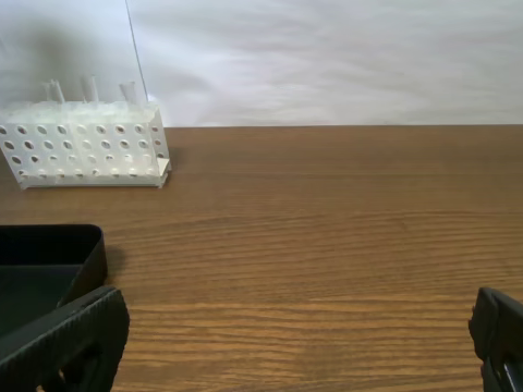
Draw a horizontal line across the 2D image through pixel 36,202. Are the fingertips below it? yes
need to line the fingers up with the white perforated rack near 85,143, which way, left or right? left
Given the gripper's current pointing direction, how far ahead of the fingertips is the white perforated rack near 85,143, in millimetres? 302
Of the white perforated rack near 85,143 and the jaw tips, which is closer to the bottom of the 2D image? the jaw tips
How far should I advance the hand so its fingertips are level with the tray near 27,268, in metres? 0.154
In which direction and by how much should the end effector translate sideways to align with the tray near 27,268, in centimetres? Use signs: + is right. -26.4
